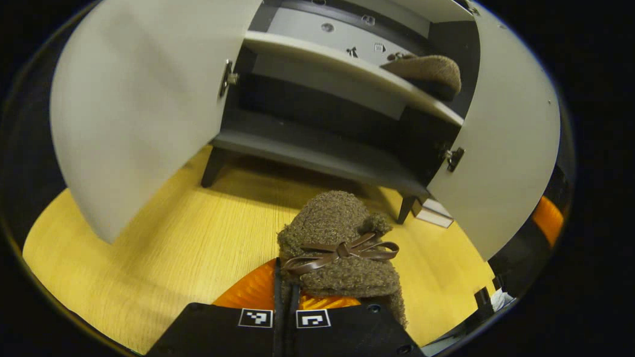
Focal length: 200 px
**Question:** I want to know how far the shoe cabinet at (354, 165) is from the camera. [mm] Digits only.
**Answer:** 360

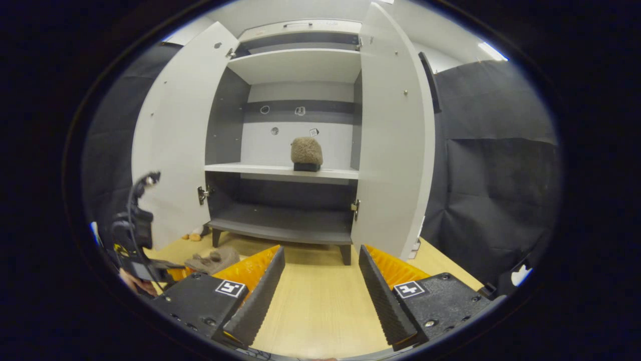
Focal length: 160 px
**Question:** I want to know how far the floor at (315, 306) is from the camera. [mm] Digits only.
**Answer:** 259

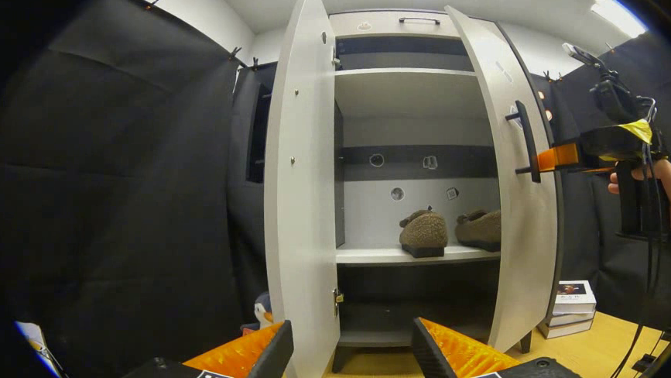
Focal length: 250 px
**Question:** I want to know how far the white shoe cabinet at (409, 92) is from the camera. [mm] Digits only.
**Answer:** 615

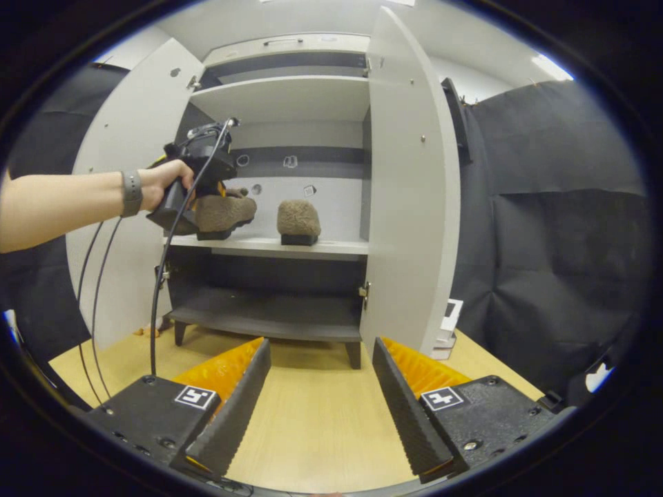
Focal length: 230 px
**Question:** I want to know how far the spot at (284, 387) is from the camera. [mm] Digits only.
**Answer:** 350

